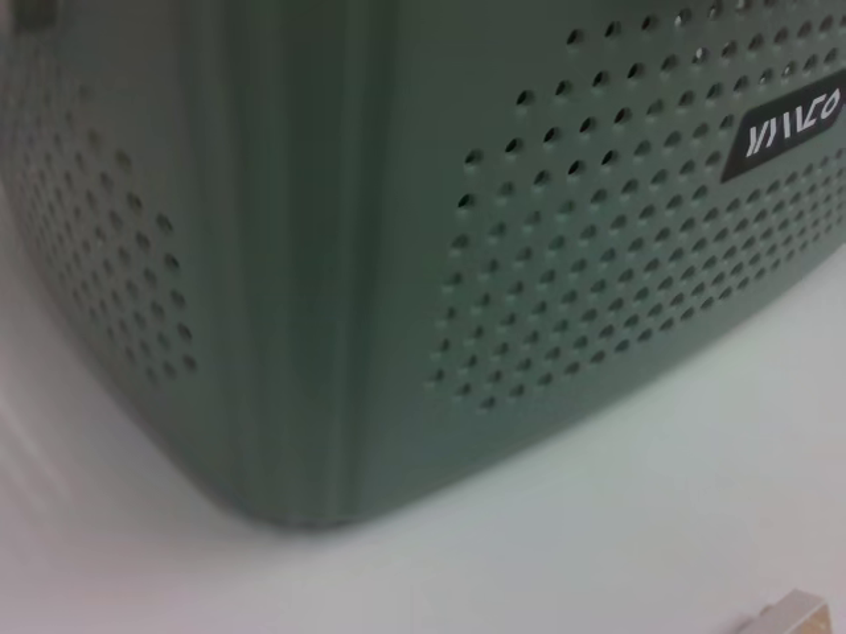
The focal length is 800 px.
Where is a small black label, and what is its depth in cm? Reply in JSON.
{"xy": [800, 115], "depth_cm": 22.7}
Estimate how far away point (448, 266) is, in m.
0.17
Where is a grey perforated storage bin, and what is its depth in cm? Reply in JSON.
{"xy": [365, 241], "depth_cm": 15.5}
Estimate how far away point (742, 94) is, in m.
0.20
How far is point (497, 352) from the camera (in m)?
0.21
